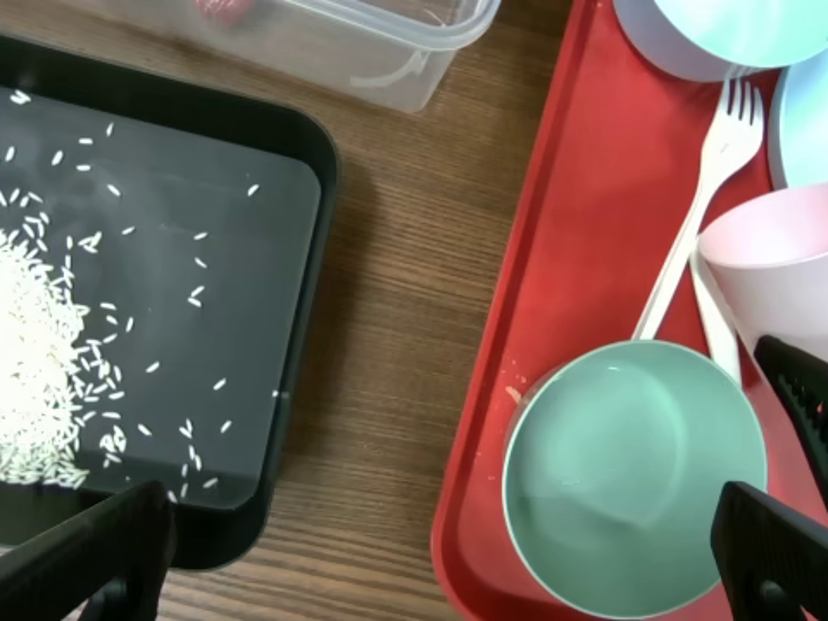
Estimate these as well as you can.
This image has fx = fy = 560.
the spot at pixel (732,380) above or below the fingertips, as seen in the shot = above
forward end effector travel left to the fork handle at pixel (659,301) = 19 centimeters
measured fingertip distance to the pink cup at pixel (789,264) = 19 centimeters
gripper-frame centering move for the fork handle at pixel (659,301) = 11 centimeters to the right; 5 centimeters down
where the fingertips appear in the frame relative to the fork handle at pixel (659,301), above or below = below
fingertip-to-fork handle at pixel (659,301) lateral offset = 11 centimeters to the right
